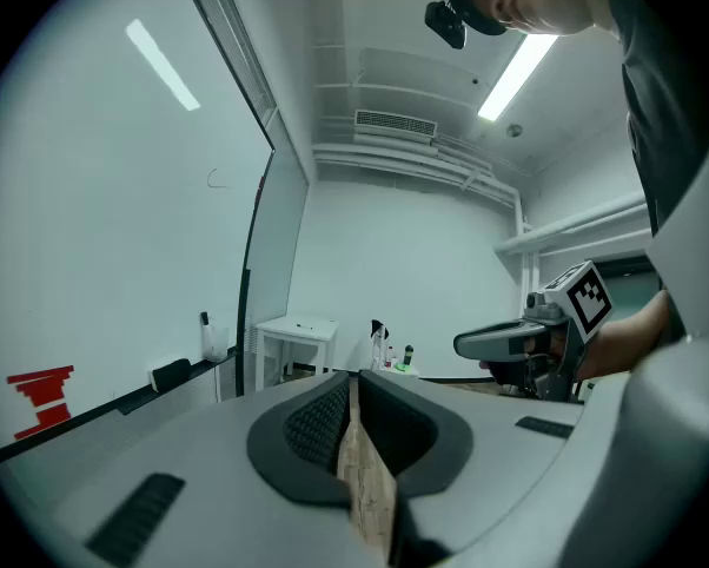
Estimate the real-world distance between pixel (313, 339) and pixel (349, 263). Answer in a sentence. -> distance from pixel (313, 339) to pixel (349, 263) is roughly 1.18 m
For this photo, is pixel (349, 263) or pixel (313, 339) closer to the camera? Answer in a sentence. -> Of pixel (349, 263) and pixel (313, 339), the one in front from the camera's view is pixel (313, 339).
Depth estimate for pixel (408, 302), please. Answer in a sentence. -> In this image, the depth of pixel (408, 302) is roughly 2.24 m.
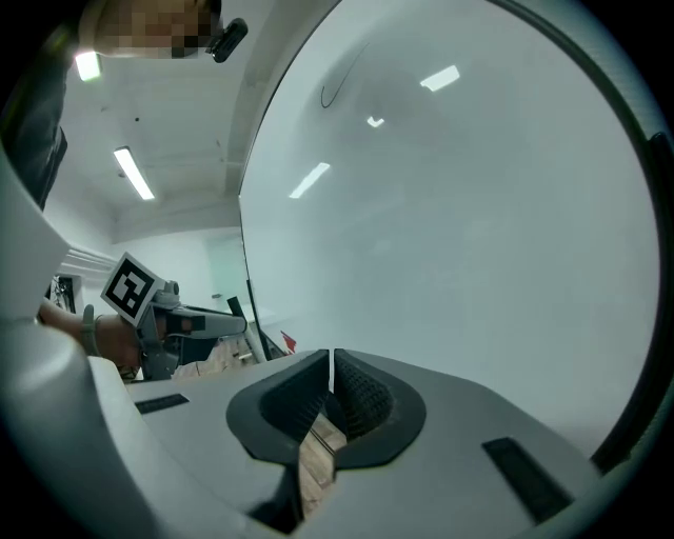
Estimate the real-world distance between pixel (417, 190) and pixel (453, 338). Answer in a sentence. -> distance from pixel (417, 190) to pixel (453, 338) is roughly 0.13 m
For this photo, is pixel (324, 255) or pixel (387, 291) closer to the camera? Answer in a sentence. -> Of pixel (324, 255) and pixel (387, 291), the one in front from the camera's view is pixel (387, 291).
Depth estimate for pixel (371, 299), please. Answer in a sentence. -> In this image, the depth of pixel (371, 299) is roughly 0.18 m.
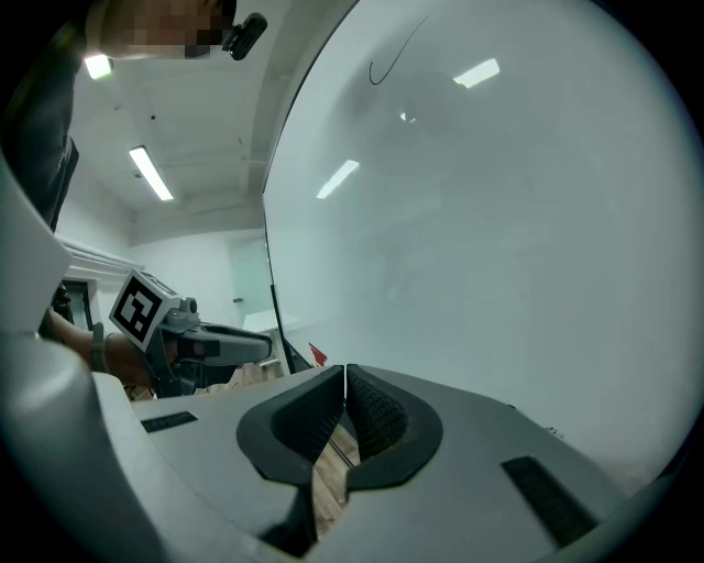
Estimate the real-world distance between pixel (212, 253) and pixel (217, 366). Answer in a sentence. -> distance from pixel (212, 253) to pixel (217, 366) is roughly 3.43 m
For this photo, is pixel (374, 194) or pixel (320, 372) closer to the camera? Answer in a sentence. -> Of pixel (374, 194) and pixel (320, 372), the one in front from the camera's view is pixel (320, 372).
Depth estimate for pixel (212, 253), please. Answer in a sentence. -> In this image, the depth of pixel (212, 253) is roughly 2.55 m.
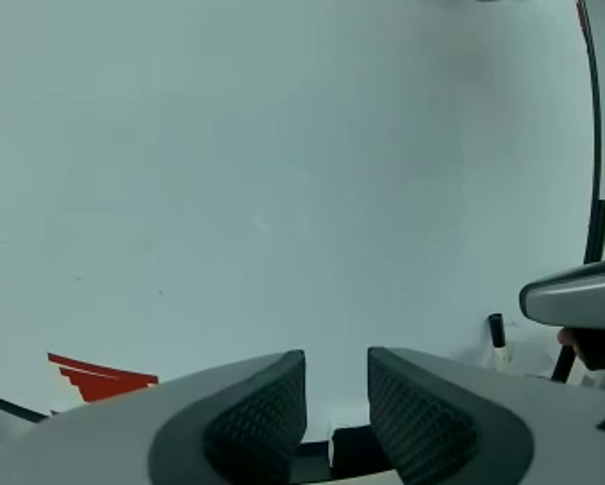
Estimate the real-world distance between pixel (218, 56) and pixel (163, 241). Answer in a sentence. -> distance from pixel (218, 56) to pixel (163, 241) is roughly 0.17 m
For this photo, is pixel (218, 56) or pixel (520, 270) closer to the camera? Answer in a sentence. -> Of pixel (218, 56) and pixel (520, 270), the one in front from the camera's view is pixel (218, 56).
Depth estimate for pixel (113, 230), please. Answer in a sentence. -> In this image, the depth of pixel (113, 230) is roughly 0.21 m.
